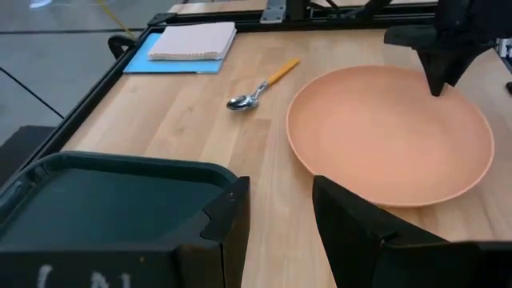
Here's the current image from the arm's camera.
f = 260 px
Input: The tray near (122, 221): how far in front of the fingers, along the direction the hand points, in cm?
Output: 19.1 centimetres
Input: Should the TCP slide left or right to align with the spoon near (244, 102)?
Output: Left
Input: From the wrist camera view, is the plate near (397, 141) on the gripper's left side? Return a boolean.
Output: False
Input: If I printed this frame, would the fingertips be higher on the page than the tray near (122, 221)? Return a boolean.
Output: True
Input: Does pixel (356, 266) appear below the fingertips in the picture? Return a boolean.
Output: True
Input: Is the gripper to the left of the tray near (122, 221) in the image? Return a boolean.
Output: False
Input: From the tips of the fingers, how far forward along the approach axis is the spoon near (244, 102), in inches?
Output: 13.2 inches
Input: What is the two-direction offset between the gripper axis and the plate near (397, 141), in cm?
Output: Right by 18.5 centimetres and down by 6.2 centimetres
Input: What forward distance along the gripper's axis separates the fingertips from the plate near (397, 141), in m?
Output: 0.249 metres
